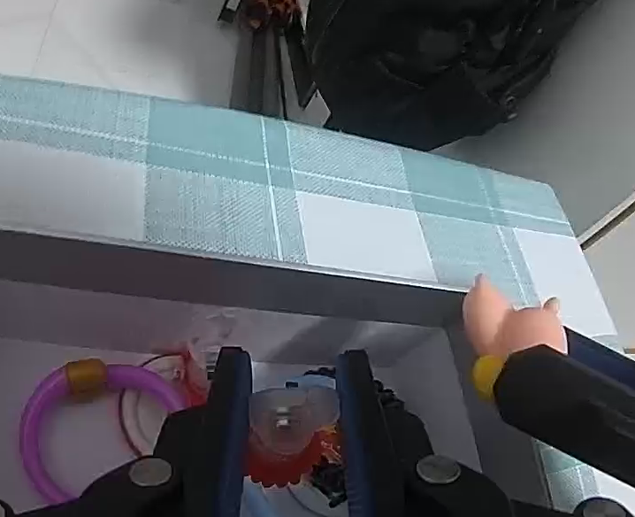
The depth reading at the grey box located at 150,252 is 12.9cm.
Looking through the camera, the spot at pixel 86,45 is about 83.1cm away.
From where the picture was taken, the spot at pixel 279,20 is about 100.0cm away.
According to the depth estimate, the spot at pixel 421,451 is 8.6cm from the camera.
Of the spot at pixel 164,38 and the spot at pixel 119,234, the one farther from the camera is the spot at pixel 164,38.
